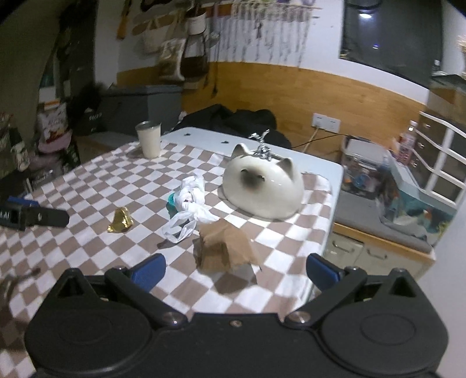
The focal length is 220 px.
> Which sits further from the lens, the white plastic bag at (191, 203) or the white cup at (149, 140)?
the white cup
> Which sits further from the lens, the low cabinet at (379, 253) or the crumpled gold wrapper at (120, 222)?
the low cabinet
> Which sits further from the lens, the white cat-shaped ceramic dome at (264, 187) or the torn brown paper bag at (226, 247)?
the white cat-shaped ceramic dome
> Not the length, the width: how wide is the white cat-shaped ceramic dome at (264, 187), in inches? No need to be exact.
4 inches
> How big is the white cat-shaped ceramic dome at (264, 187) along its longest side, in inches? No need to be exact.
7 inches
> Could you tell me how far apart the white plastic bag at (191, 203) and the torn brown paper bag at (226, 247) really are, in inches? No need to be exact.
5 inches
